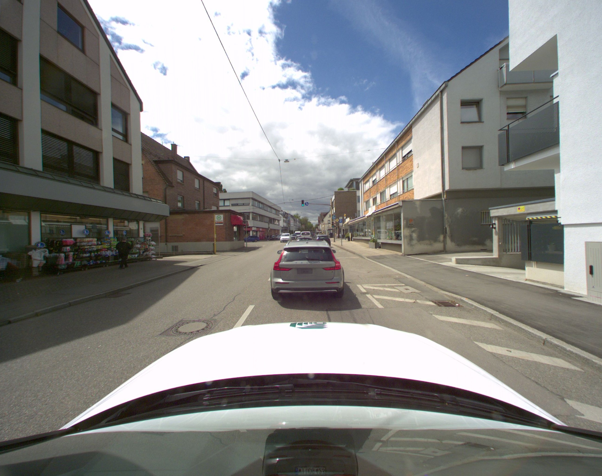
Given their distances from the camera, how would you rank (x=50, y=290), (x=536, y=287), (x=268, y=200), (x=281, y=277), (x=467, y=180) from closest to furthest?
(x=281, y=277) < (x=536, y=287) < (x=50, y=290) < (x=467, y=180) < (x=268, y=200)

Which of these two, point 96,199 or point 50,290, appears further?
point 96,199

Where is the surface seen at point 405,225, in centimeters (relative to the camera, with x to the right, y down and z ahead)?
(625, -69, 1404)

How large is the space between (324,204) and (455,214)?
22.3 meters

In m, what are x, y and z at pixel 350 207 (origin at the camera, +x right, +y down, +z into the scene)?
(10.40, -6.67, 51.96)

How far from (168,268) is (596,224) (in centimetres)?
1491

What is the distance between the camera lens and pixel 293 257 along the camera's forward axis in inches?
221

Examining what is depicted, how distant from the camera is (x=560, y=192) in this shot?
543cm

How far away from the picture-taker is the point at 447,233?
45.9 feet

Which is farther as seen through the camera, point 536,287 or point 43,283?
point 43,283

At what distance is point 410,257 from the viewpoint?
12973mm

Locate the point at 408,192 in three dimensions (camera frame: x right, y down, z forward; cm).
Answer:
(885, -375, 1933)

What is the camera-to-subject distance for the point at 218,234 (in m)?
23.5

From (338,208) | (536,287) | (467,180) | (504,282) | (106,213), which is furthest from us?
(338,208)

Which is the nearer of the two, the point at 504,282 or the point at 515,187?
the point at 504,282

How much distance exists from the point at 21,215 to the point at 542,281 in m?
17.5

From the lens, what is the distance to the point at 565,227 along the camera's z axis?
5.67 m

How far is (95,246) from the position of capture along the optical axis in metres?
11.0

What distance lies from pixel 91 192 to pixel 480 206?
68.3ft

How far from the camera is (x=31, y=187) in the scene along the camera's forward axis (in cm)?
801

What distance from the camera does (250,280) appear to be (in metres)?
8.15

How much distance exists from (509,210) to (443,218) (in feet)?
15.0

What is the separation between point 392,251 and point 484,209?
19.6ft
